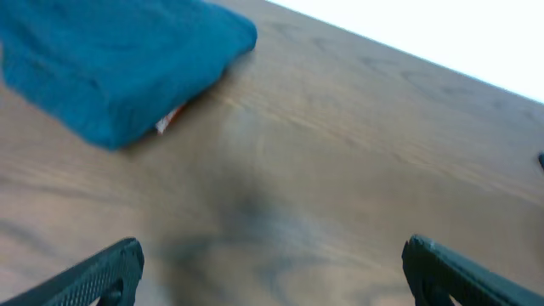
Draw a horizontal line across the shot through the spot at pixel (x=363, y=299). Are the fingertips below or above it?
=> above
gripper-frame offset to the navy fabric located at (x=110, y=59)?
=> 153 millimeters to the left, then 38 millimeters up, then 198 millimeters forward
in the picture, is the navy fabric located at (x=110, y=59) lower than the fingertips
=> no
